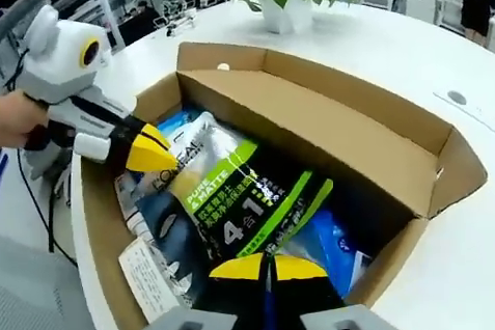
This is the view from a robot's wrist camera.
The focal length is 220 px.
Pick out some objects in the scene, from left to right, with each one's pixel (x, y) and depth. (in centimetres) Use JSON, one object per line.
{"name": "dark blue package", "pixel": [176, 238], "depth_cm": 14.7}
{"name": "black and green bag", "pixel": [254, 198], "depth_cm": 14.4}
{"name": "blue plastic package", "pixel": [322, 241], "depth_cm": 12.6}

